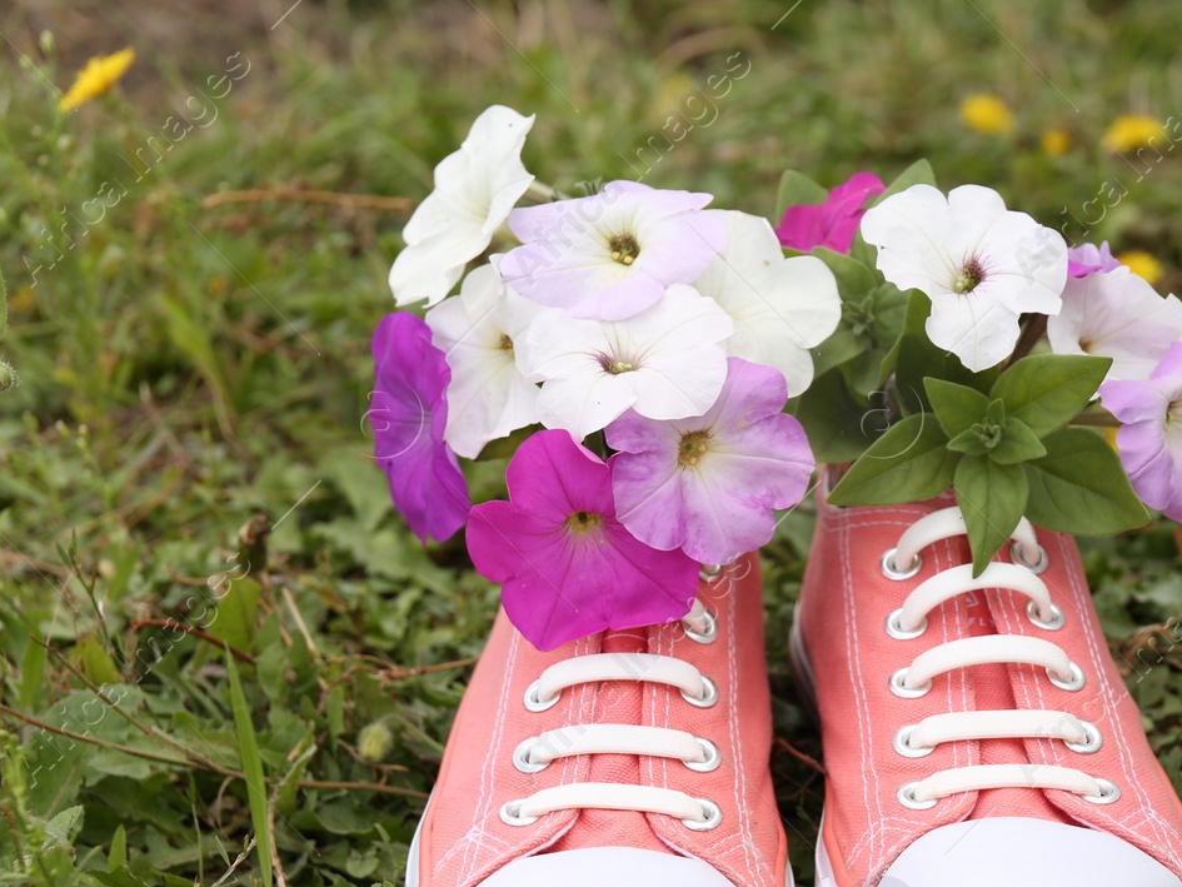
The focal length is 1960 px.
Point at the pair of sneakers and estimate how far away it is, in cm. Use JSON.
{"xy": [914, 825], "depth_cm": 48.3}
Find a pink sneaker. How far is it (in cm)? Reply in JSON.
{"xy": [992, 793], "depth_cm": 48.4}
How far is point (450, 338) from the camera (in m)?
0.513
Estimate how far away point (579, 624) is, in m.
0.506
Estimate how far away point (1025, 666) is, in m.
0.506
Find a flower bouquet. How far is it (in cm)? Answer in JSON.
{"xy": [761, 377], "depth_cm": 48.8}
